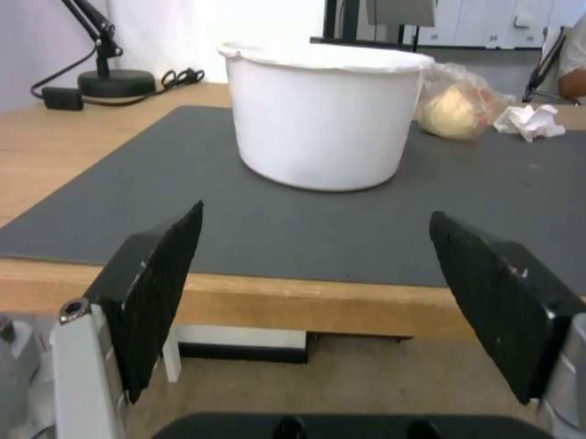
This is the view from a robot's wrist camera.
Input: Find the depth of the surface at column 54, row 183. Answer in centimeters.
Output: 27.2 centimeters.
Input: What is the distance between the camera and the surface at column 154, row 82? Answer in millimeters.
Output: Roughly 619 millimeters.
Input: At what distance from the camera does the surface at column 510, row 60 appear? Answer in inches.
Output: I'd say 111.0 inches.
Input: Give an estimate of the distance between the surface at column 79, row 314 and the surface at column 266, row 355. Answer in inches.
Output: That's roughly 43.8 inches.
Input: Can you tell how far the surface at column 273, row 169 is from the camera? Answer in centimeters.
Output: It's 28.1 centimeters away.
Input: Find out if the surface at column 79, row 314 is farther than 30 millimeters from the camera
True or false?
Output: True
